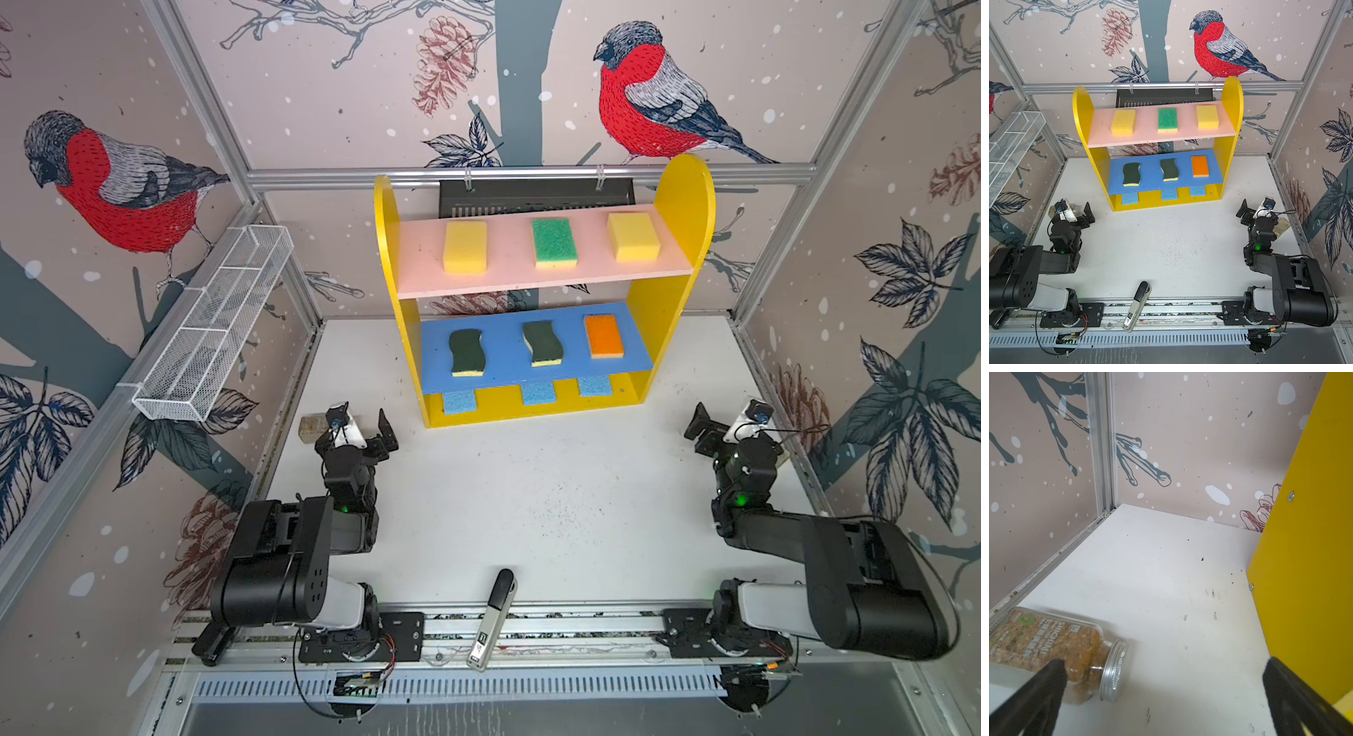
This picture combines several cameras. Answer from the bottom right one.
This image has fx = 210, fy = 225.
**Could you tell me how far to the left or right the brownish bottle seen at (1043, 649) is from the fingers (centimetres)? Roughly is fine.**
Roughly 9 cm to the left.

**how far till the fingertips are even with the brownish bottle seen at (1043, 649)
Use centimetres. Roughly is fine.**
That'd be 5 cm.

